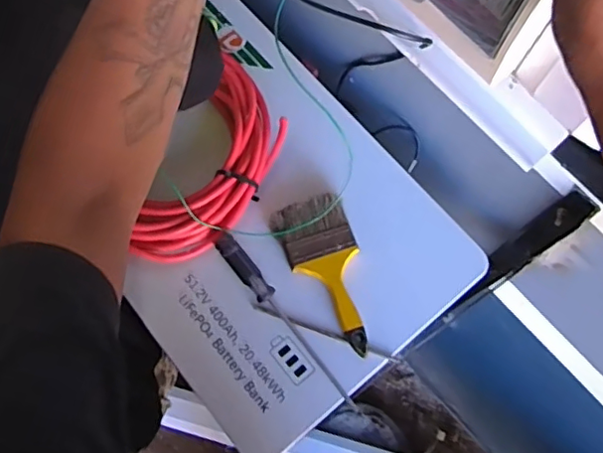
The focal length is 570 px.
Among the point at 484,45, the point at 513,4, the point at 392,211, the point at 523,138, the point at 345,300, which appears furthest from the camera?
the point at 392,211

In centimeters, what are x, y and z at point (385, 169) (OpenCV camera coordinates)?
(12.1, -8.2, 82.0)

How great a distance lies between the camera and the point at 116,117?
1.196ft

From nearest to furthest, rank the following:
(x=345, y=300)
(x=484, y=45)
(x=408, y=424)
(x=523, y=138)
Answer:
(x=484, y=45) → (x=523, y=138) → (x=345, y=300) → (x=408, y=424)

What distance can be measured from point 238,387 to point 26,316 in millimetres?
429

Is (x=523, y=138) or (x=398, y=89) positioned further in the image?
(x=398, y=89)

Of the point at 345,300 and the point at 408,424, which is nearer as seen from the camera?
the point at 345,300

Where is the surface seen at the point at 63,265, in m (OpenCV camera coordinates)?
(-0.135, 0.022, 0.318)

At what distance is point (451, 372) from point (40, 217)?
1267mm

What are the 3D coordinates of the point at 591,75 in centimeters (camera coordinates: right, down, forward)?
(16.3, -8.5, 32.4)

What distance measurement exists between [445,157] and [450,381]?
2.605ft

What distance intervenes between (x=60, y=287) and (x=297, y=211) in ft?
1.504

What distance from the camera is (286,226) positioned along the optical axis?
0.749 meters

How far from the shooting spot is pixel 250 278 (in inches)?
28.73

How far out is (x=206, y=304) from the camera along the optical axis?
0.734 meters

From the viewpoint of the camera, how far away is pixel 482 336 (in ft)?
4.238

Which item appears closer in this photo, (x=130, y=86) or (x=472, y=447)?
(x=130, y=86)

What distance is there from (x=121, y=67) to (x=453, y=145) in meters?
0.589

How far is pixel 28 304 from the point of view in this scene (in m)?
0.308

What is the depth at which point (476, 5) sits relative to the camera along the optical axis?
0.454 m

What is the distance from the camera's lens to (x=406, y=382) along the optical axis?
59.79 inches

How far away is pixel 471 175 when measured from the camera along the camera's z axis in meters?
0.841

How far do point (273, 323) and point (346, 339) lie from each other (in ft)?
0.308
